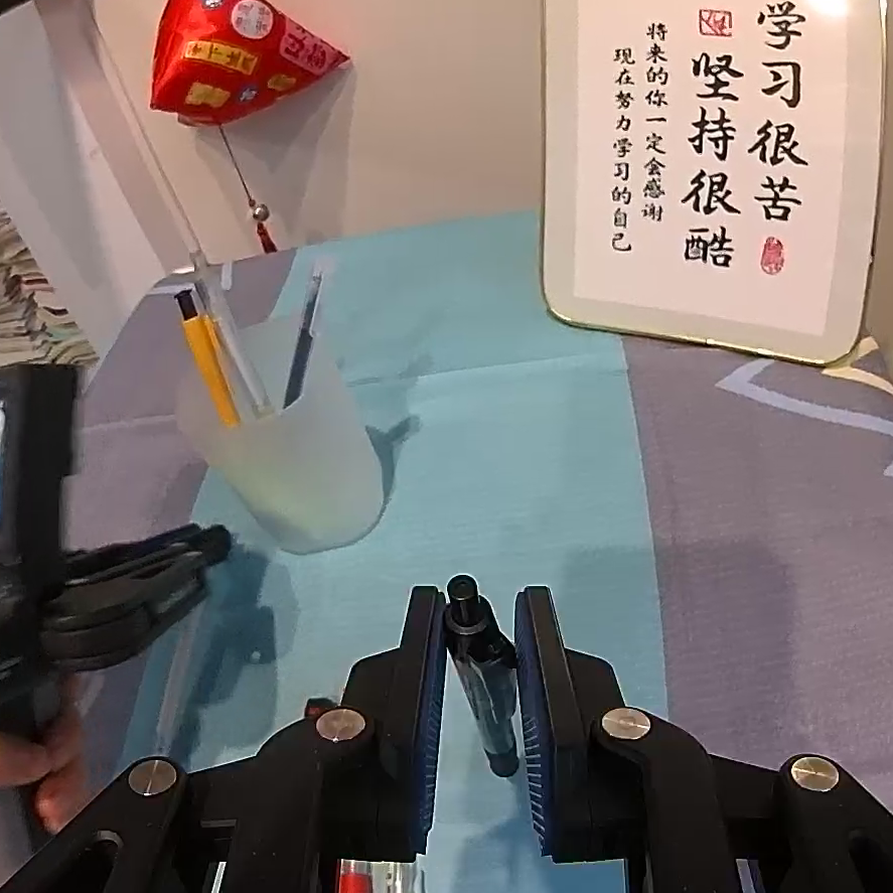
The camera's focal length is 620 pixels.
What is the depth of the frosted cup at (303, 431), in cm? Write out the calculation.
Actual size ≈ 6.8 cm
Endpoints: (231, 486), (352, 395)
Apparent size = √((352 - 231)² + (486 - 395)²) = 151 px
Depth = focal length × actual size / apparent size = 620 × 6.8 / 151 = 27.9 cm
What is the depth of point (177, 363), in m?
0.43
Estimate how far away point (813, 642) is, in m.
0.22
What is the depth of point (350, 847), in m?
0.07
